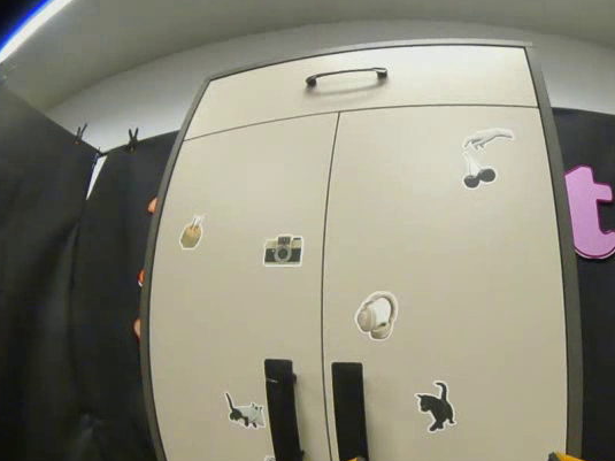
<question>What's the distance to the spot at pixel x=420, y=263 from the camera position? Reply in plain English.</question>
<answer>0.363 meters, roughly.</answer>
<question>distance camera the cabinet at x=358, y=329
Reply in plain English.</question>
<answer>I'd say 0.362 meters.</answer>
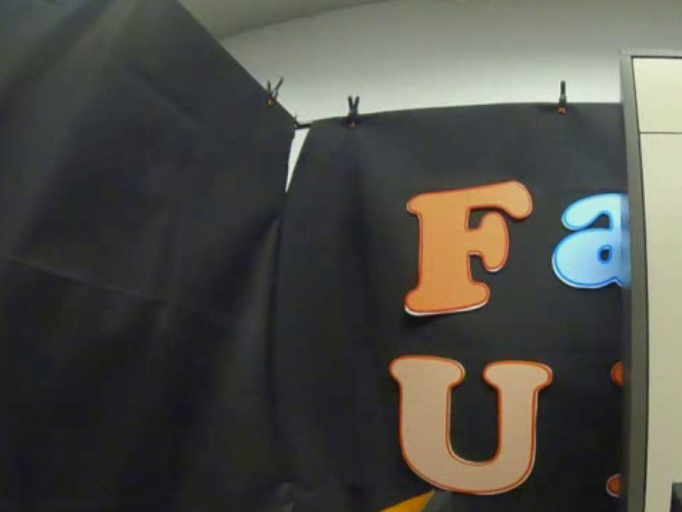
<question>What's the distance to the spot at pixel x=545, y=136 from the camera position? Reply in plain English.</question>
<answer>0.969 meters, roughly.</answer>
<question>distance camera the spot at pixel x=484, y=115
Reply in plain English.</question>
<answer>I'd say 1.070 meters.</answer>
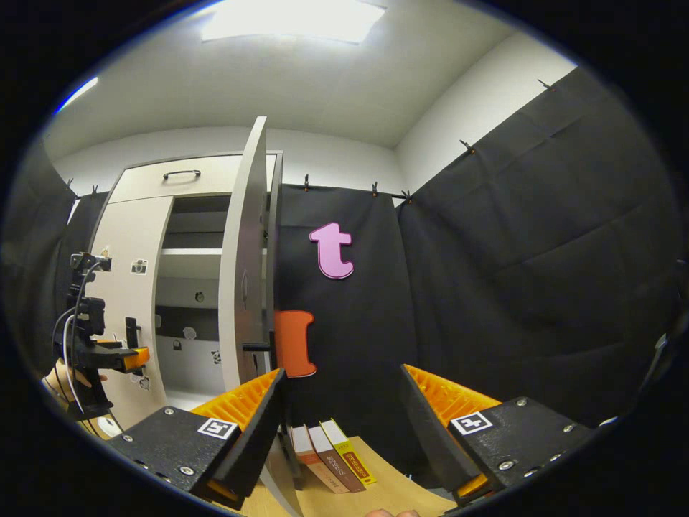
<question>What's the distance to the spot at pixel x=458, y=287 from the camera position? Reply in plain English.</question>
<answer>0.342 meters, roughly.</answer>
<question>distance camera the spot at pixel x=501, y=317
Reply in plain English.</question>
<answer>I'd say 0.256 meters.</answer>
